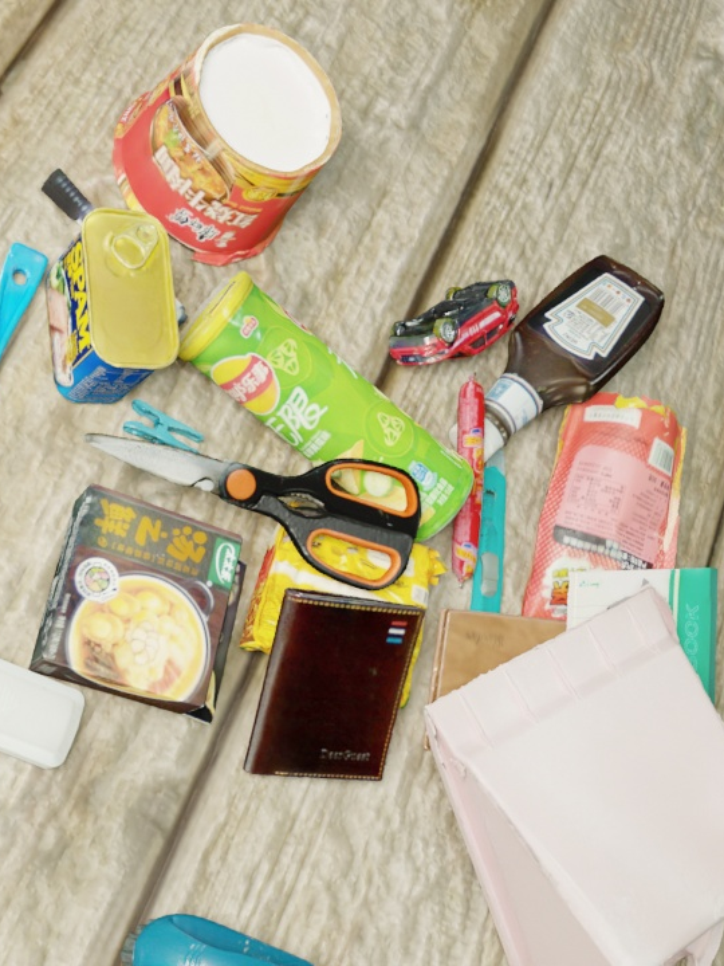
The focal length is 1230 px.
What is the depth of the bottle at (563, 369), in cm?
92.9
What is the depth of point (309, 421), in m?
0.797
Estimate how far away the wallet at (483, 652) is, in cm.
86.2
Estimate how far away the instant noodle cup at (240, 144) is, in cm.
83.1
